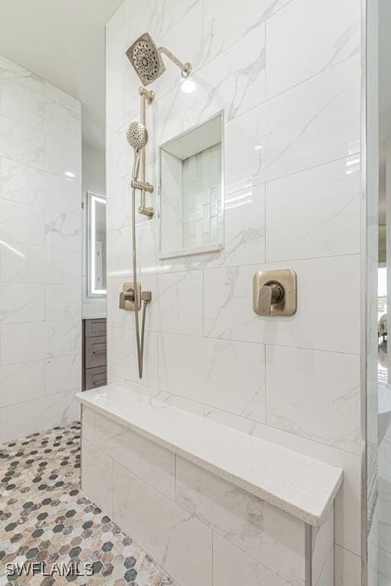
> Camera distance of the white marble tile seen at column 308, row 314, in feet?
Looks like 3.2 feet.
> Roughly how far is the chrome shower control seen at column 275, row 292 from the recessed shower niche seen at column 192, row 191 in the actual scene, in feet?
~2.1 feet
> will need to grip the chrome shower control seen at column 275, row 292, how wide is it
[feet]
0.5 feet, roughly.
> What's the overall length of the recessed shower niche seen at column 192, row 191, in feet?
1.8 feet, roughly.
